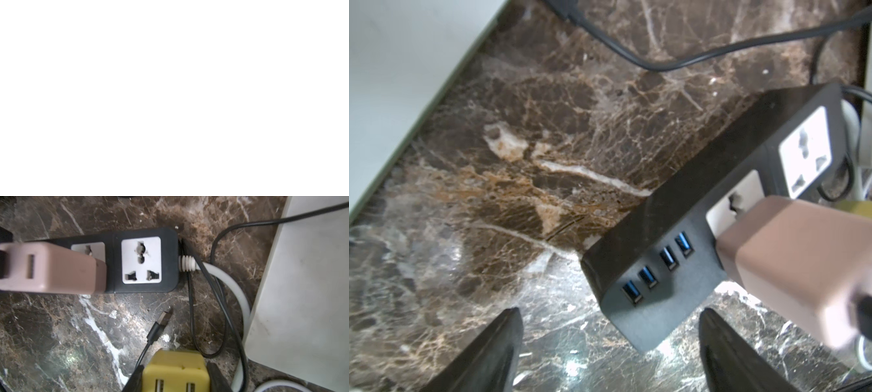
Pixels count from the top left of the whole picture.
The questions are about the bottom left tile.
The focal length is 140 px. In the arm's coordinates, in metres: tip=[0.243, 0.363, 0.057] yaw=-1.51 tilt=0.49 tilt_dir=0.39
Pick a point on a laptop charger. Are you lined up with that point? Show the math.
Laptop charger: pixel (174, 383)
Where the gripper would land: (176, 372)
Offset right in the picture ≈ 0.001 m
Offset up in the picture ≈ 0.002 m
Picture right, in the arm's axes = (cos(yaw), sin(yaw)) = (cos(-1.51), sin(-1.51)) = (0.061, -0.998)
Picture up, in the arm's axes = (-sin(yaw), cos(yaw)) = (0.998, 0.061)
Move = offset right × picture right + offset up × picture up = 0.001 × (0.061, -0.998) + 0.002 × (0.998, 0.061) = (0.002, -0.001) m
New position = tip + move = (0.243, 0.363) + (0.002, -0.001) = (0.245, 0.362) m
Length of the move = √(0.002² + (-0.001)²) = 0.002 m
Lined up (within 0.02 m)? 0.002 < 0.02, so yes
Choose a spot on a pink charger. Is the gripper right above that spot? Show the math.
Pink charger: pixel (52, 268)
Where the gripper would land: (176, 372)
Offset right in the picture ≈ -0.063 m
Offset up in the picture ≈ 0.063 m
Picture right, in the arm's axes = (cos(yaw), sin(yaw)) = (cos(-1.51), sin(-1.51)) = (0.061, -0.998)
Picture up, in the arm's axes = (-sin(yaw), cos(yaw)) = (0.998, 0.061)
Move = offset right × picture right + offset up × picture up = -0.063 × (0.061, -0.998) + 0.063 × (0.998, 0.061) = (0.059, 0.067) m
New position = tip + move = (0.243, 0.363) + (0.059, 0.067) = (0.302, 0.430) m
Length of the move = √(0.059² + 0.067²) = 0.089 m
Lined up (within 0.02 m)? 0.089 ≥ 0.02, so no
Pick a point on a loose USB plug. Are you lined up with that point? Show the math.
Loose USB plug: pixel (164, 318)
Where the gripper would land: (176, 372)
Offset right in the picture ≈ -0.018 m
Offset up in the picture ≈ 0.029 m
Picture right, in the arm's axes = (cos(yaw), sin(yaw)) = (cos(-1.51), sin(-1.51)) = (0.061, -0.998)
Picture up, in the arm's axes = (-sin(yaw), cos(yaw)) = (0.998, 0.061)
Move = offset right × picture right + offset up × picture up = -0.018 × (0.061, -0.998) + 0.029 × (0.998, 0.061) = (0.028, 0.020) m
New position = tip + move = (0.243, 0.363) + (0.028, 0.020) = (0.271, 0.383) m
Length of the move = √(0.028² + 0.020²) = 0.034 m
Lined up (within 0.02 m)? 0.034 ≥ 0.02, so no
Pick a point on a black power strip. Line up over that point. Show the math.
Black power strip: pixel (170, 236)
Where the gripper would land: (176, 372)
Offset right in the picture ≈ -0.007 m
Offset up in the picture ≈ 0.093 m
Picture right, in the arm's axes = (cos(yaw), sin(yaw)) = (cos(-1.51), sin(-1.51)) = (0.061, -0.998)
Picture up, in the arm's axes = (-sin(yaw), cos(yaw)) = (0.998, 0.061)
Move = offset right × picture right + offset up × picture up = -0.007 × (0.061, -0.998) + 0.093 × (0.998, 0.061) = (0.092, 0.013) m
New position = tip + move = (0.243, 0.363) + (0.092, 0.013) = (0.335, 0.376) m
Length of the move = √(0.092² + 0.013²) = 0.093 m
Lined up already (within 0.02 m)? 0.093 ≥ 0.02, so no
